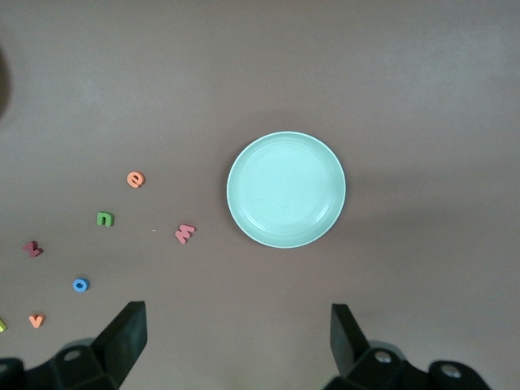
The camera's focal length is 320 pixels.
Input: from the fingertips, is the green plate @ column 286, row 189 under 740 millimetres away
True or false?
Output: True
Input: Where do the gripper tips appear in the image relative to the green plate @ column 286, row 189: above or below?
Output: Below
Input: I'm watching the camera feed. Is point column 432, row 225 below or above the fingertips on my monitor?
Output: Above
